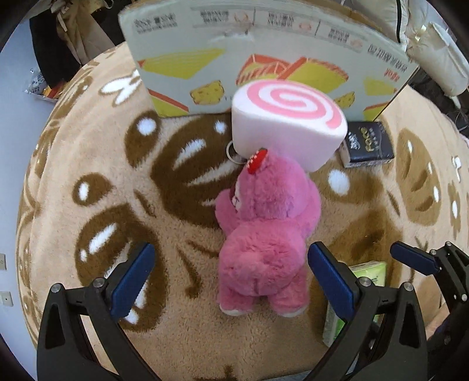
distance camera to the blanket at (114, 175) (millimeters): 141
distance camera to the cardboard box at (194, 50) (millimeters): 89
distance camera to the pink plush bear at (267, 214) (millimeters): 101
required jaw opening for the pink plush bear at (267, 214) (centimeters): 6.0
